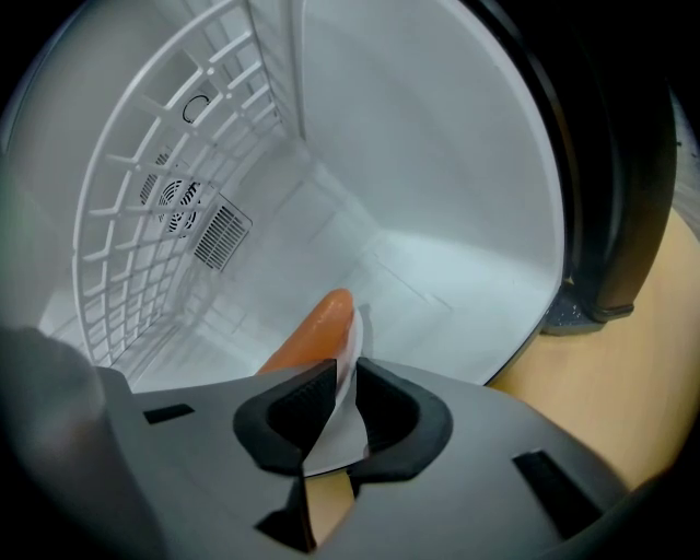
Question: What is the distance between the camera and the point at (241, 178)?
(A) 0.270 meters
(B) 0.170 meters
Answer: B

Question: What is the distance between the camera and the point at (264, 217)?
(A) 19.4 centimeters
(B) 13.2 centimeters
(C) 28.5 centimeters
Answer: A

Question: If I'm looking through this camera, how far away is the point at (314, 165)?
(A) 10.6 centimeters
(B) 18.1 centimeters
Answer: B

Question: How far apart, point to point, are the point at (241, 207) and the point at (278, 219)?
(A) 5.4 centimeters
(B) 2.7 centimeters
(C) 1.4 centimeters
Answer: A

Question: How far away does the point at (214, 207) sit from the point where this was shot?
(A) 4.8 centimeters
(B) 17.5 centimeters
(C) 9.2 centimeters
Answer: B

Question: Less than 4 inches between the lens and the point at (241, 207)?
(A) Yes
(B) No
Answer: B

